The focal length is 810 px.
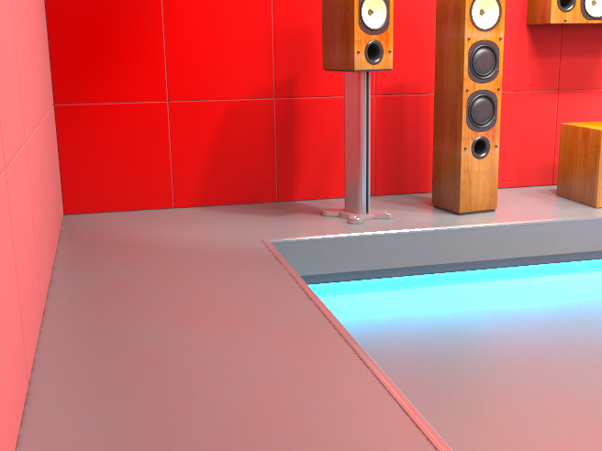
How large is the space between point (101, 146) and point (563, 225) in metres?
2.09

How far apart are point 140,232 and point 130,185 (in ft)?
1.59

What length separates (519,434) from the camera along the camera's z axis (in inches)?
82.9

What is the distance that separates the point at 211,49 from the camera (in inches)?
148

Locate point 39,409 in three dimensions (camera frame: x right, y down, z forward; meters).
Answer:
(-0.56, 0.39, 1.75)

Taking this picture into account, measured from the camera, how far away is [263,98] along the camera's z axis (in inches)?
152

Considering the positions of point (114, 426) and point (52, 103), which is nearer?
point (114, 426)

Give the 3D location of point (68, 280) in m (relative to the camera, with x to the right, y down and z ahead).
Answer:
(-0.77, 0.18, 2.71)

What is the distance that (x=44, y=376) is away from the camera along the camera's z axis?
6.30ft

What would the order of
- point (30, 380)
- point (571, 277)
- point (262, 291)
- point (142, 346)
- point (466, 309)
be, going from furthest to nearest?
point (571, 277) → point (466, 309) → point (262, 291) → point (142, 346) → point (30, 380)

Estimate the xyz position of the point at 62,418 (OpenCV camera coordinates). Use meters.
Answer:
(-0.50, 0.40, 1.70)

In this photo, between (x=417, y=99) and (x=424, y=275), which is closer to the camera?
(x=424, y=275)

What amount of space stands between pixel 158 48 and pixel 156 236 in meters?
0.94

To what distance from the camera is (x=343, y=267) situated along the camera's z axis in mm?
3286

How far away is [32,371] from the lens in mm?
1950

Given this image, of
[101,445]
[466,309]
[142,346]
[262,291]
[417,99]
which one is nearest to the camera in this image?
[101,445]

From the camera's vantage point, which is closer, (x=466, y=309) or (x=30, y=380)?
(x=30, y=380)

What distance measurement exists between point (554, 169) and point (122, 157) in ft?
7.33

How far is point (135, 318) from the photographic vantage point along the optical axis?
91.2 inches

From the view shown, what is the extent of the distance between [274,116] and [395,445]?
2547 mm

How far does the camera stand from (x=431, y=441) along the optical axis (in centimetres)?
156

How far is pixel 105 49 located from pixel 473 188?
1.75m

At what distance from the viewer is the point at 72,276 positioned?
276 centimetres
